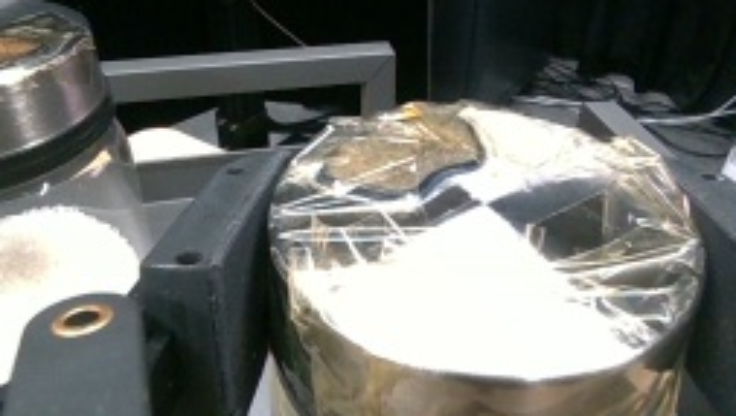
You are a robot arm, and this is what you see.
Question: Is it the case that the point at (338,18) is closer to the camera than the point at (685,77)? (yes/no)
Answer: Yes

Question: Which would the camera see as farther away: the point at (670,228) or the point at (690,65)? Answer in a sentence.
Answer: The more distant is the point at (690,65).

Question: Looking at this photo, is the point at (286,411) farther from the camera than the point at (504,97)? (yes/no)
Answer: No

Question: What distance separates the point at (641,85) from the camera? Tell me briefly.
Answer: About 2.09 m.

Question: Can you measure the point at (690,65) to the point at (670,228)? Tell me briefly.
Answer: About 2.20 m apart.

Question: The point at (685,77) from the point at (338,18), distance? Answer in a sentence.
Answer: The distance is about 1.31 m.

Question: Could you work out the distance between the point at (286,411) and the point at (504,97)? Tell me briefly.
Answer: Approximately 1.98 m.

